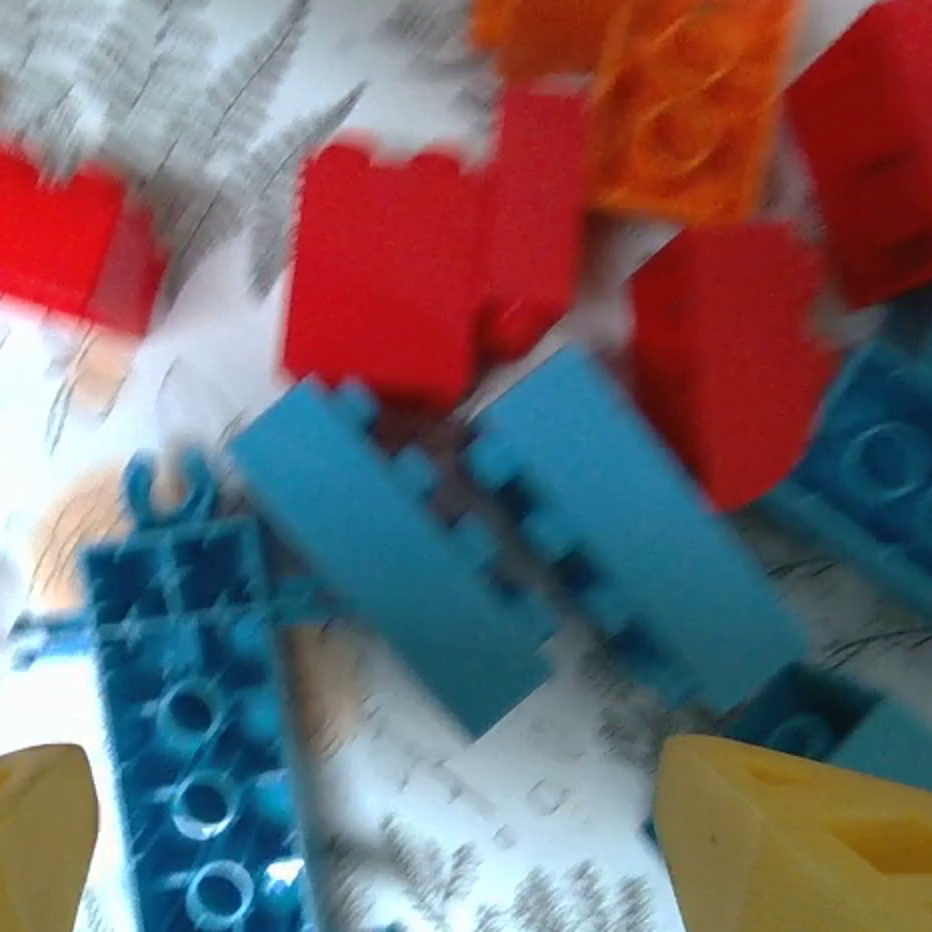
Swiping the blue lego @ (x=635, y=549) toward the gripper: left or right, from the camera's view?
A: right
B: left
B
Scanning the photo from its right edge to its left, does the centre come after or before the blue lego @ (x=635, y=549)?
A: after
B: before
A
